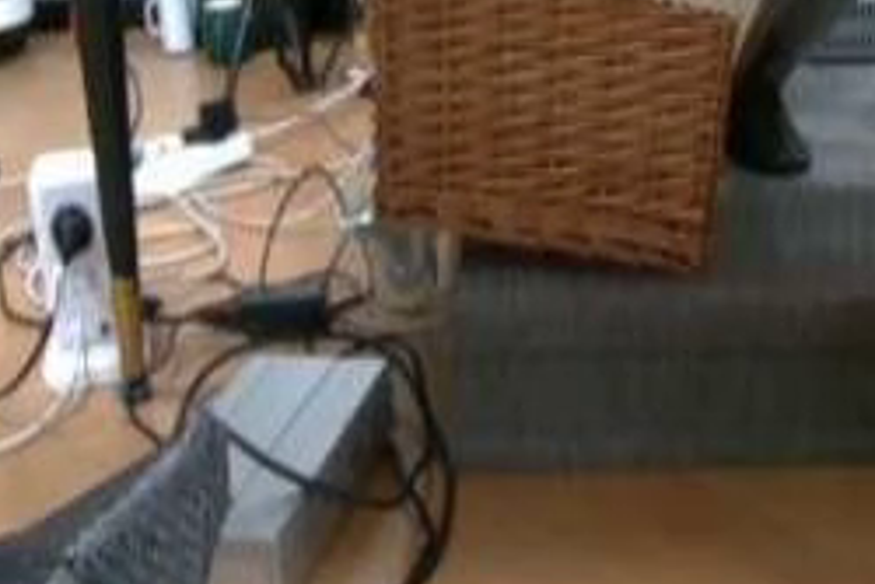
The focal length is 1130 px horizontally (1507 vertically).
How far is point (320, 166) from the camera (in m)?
1.694
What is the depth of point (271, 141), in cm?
182.6
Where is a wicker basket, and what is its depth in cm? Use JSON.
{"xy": [554, 85], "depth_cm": 93.8}
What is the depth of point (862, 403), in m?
0.974
